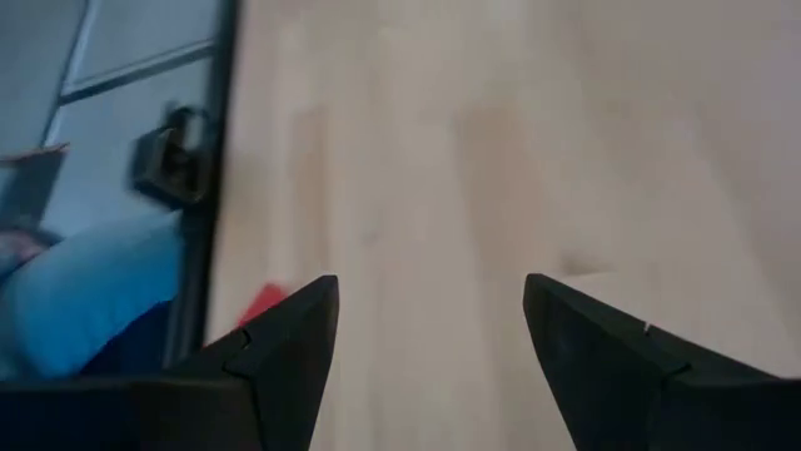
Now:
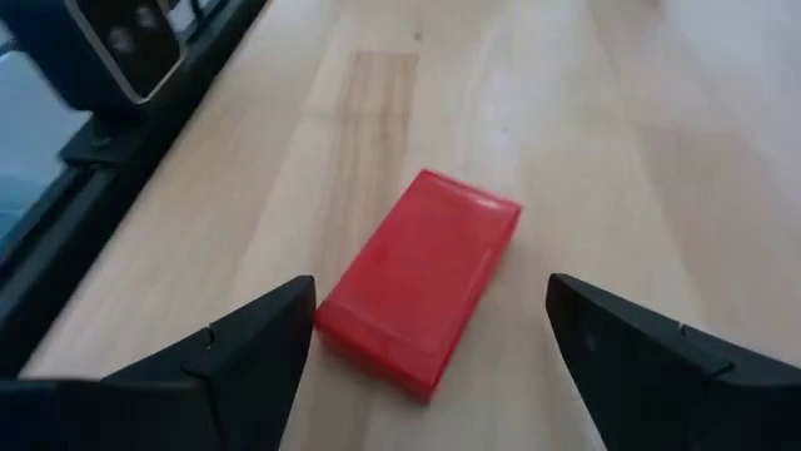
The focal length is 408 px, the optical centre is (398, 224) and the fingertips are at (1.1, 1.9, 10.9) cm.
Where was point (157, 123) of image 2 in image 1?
[207, 210]
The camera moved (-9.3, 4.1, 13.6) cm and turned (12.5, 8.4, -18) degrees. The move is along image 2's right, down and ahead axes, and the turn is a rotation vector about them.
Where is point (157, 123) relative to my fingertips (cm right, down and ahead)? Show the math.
Match in image 1: (207, 210)
Lens distortion: small
Without the rotation = (207, 210) rotated by (-12.5, -8.4, 18) degrees = (130, 227)
Shift in y = 227 - 123 = 104 px
Pixels from centre = 227 - 224 = 3 px
Depth = (focal length × move down - pixels from centre × move ahead) / shift = (408 × 4.1 - 3 × 13.6) / 104 = (1672.8 - 40.8) / 104 = 1632 / 104 = 15.7 cm
Right of the camera = (x - centre x) × depth / focal length = (157 - 398) × 15.7 / 408 = -9.3 cm
Down from the camera = (y - centre y) × depth / focal length = (123 - 224) × 15.7 / 408 = -3.9 cm
Offset = (right, down, depth) - fingertips = (-9.3, -3.9, 15.7) - (1.1, 1.9, 10.9) = (-10.4, -5.8, 4.8) cm
If I closed now, would that point be between the fingertips? no
